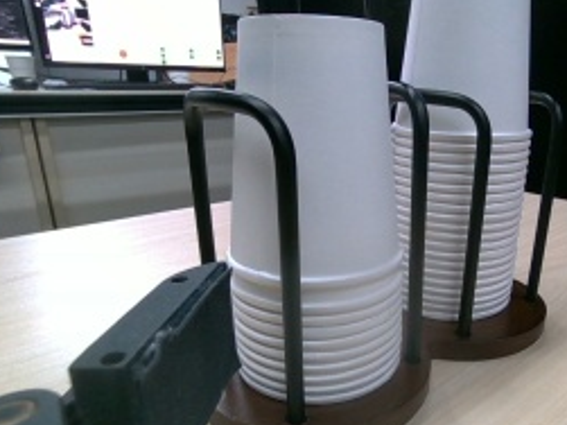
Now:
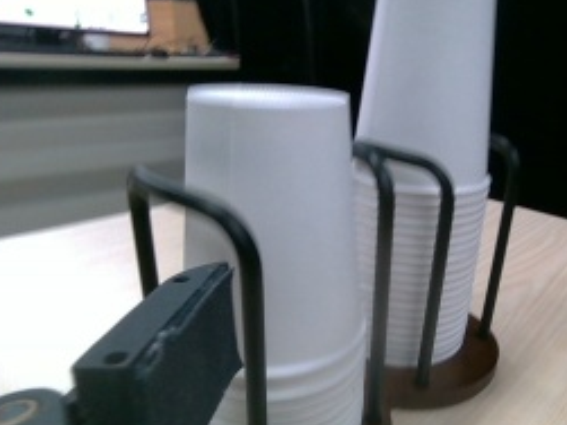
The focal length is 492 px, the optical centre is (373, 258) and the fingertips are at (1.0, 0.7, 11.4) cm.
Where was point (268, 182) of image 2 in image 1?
[306, 93]
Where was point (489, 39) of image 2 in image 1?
out of view
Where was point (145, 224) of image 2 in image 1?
[198, 149]
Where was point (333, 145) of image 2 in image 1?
[367, 62]
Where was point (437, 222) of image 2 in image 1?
[474, 166]
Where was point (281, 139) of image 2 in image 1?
[319, 55]
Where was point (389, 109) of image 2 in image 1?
[430, 56]
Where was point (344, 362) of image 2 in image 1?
[380, 282]
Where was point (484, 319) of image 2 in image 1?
[531, 284]
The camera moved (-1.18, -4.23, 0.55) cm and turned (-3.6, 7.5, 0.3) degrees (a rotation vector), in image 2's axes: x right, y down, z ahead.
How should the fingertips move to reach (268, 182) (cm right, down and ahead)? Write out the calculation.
Same point in image 1: (306, 93)
Lens distortion: small
With the camera's turn undone = (306, 93) rotated by (3.6, -7.5, -0.3) degrees = (235, 53)
Disparity in y = 53 − 182 = -129 px
Pixels from centre = 53 − 258 = -205 px
Depth = (focal length × move down − pixels from centre × move ahead) ÷ disparity = (492 × (-4.23) − (-205) × 0.55) ÷ (-129) = (-2081.16 − (-112.75)) ÷ (-129) = -1968.41 ÷ (-129) = 15.3 cm
Right of the camera = (x − centre x) × depth ÷ focal length = (268 − 373) × 15.3 ÷ 492 = -3.3 cm
Down from the camera = (y − centre y) × depth ÷ focal length = (182 − 258) × 15.3 ÷ 492 = -2.4 cm
From the fingertips = (right, down, depth) − fingertips = (-3.3, -2.4, 15.3) − (1.0, 0.7, 11.4) = (-4.3, -3.1, 3.9) cm
If I closed now, would that point be between the fingertips? no
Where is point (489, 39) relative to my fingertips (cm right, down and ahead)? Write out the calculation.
Same point in image 1: out of view, so can't triangulate
Estimated depth ≈ 22.4 cm
Right of the camera = (x − centre x) × depth ÷ focal length = (489 − 373) × 22.4 ÷ 492 = 5.3 cm
Down from the camera = (y − centre y) × depth ÷ focal length = (39 − 258) × 22.4 ÷ 492 = -10.0 cm
From the fingertips = (right, down, depth) − fingertips = (5.3, -10.0, 22.4) − (1.0, 0.7, 11.4) = (4.3, -10.7, 11.0) cm
If I closed now, would that point be between the fingertips? no
